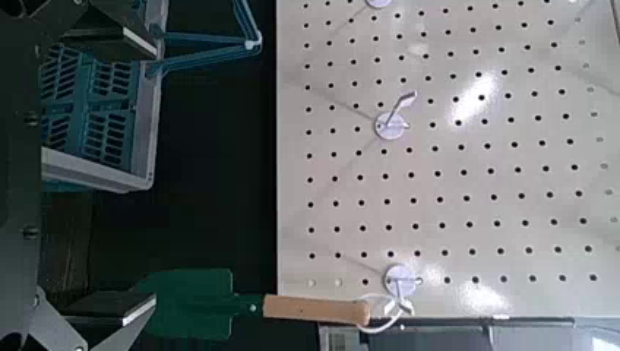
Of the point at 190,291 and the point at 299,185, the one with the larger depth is the point at 299,185.
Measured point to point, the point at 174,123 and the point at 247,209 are 15.4 cm apart.
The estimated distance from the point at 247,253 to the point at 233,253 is 1.8 cm.
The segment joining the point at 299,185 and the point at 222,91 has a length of 16.8 cm.
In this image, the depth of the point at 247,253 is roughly 37.4 cm.
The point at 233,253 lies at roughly 37.6 cm from the camera.
